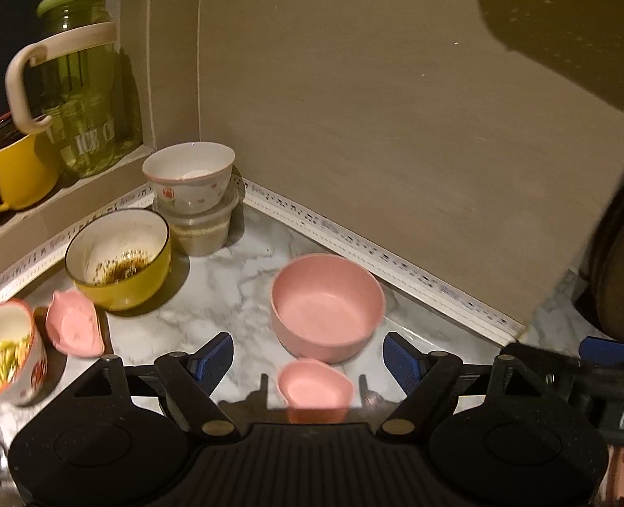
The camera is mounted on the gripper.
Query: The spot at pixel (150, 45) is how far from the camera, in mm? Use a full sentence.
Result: The spot at pixel (150, 45) lies at roughly 271 mm from the camera.
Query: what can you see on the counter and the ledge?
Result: bowls, small pink dishes, a plastic tub, a green jug, a yellow mug
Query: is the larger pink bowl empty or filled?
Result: empty
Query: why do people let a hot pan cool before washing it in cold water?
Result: sudden cooling can warp it
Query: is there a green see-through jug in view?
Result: yes
